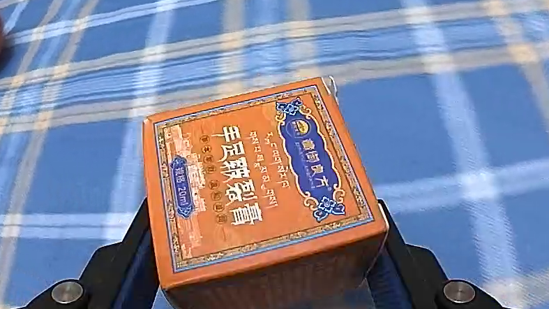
(1) What gripper opening do I need for the orange cardboard box at (268,216)? A rough figure will do.
Solution: My estimate is 46 millimetres.
(2) Give me the depth of the orange cardboard box at (268,216). A rough figure will do.
Solution: I'd estimate 83 millimetres.
